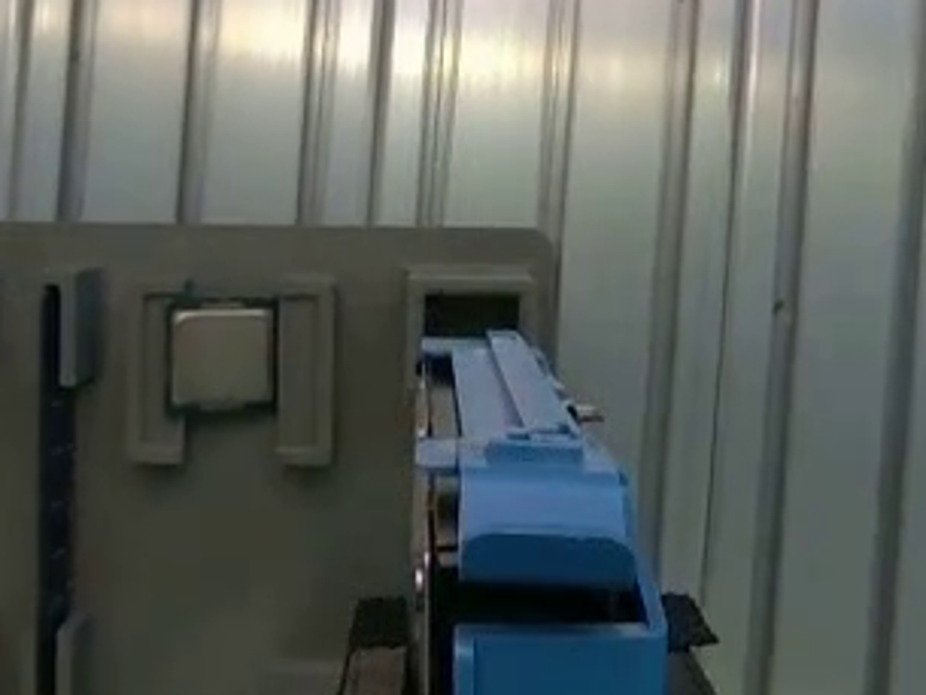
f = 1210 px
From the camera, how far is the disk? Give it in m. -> 0.12m
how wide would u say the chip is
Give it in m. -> 0.03m
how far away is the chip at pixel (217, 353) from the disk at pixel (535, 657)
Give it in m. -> 0.27m
